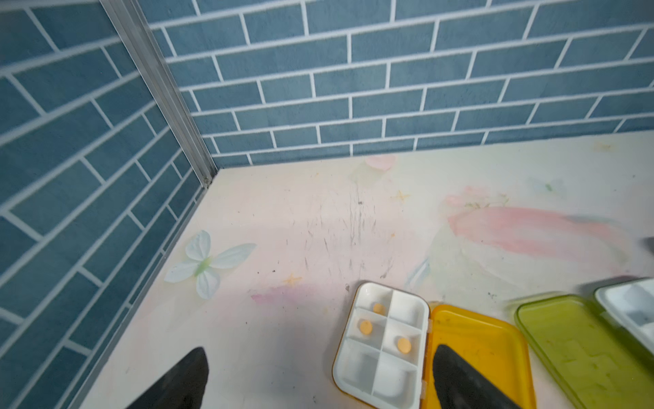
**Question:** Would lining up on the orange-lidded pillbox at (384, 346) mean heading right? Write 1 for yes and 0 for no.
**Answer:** 1

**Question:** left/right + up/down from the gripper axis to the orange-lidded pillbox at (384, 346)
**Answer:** right 5.7 centimeters / down 9.8 centimeters

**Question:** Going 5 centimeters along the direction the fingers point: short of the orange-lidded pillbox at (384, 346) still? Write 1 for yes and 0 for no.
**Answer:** 1

